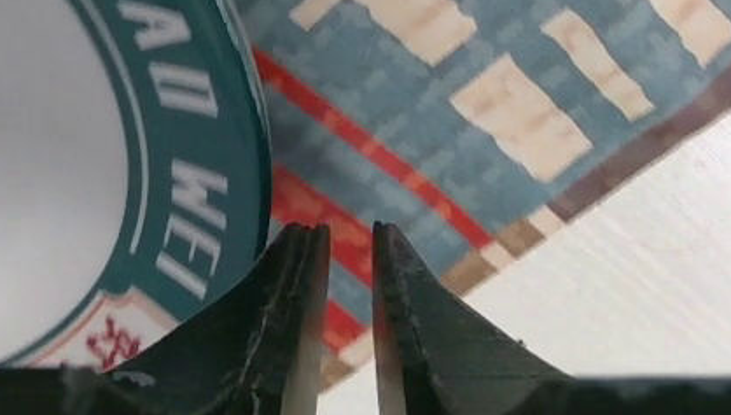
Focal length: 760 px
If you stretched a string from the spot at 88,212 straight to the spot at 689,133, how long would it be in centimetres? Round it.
The distance is about 13 cm.
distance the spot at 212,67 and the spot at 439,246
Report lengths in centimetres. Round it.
About 8 cm, straight-line.
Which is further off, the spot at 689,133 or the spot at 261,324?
The spot at 689,133, by depth.
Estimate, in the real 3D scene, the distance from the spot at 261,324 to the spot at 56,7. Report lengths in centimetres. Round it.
Estimated: 6 cm.
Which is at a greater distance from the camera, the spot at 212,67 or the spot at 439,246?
Farther: the spot at 439,246
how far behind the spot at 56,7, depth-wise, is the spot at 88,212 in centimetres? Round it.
Approximately 3 cm.
